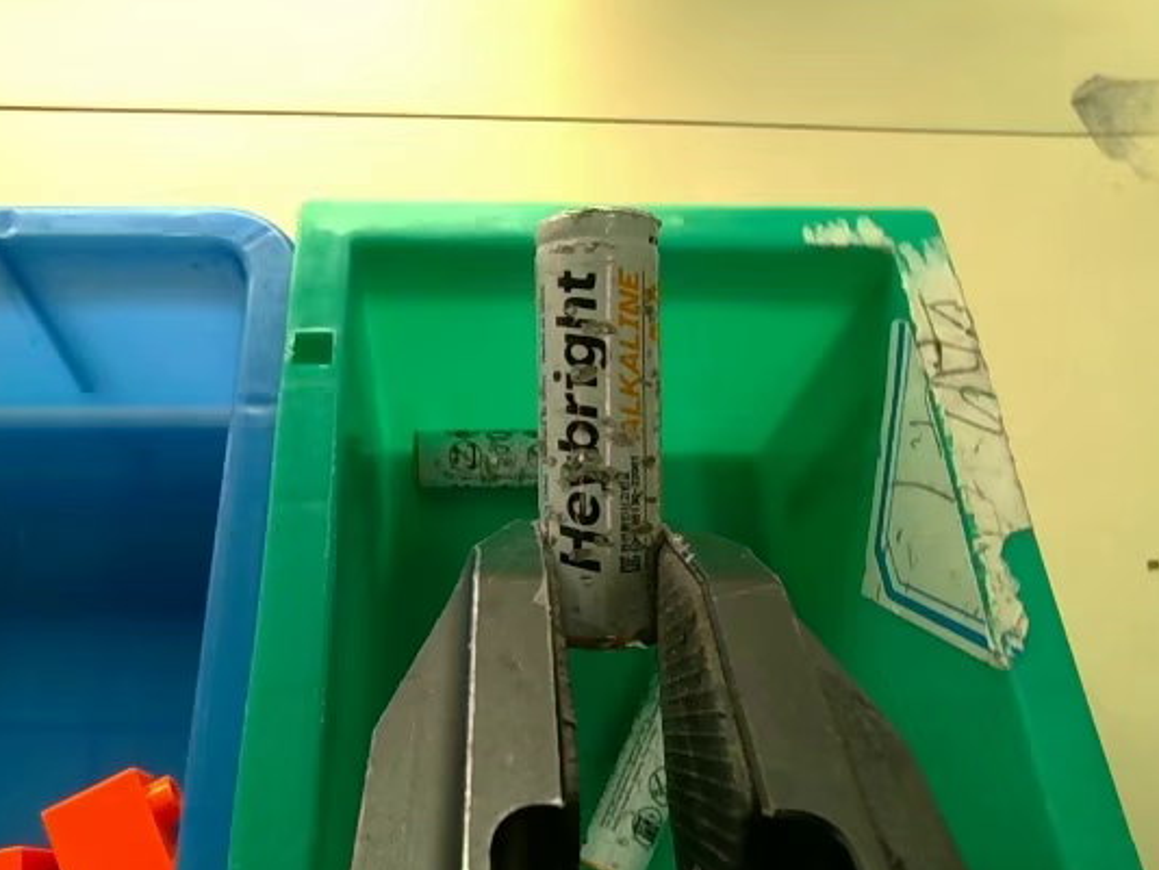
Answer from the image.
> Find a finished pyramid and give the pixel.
I can't answer that: there isn't a finished pyramid in the photo.
> Is there a battery in this image? (Y/N)
Y
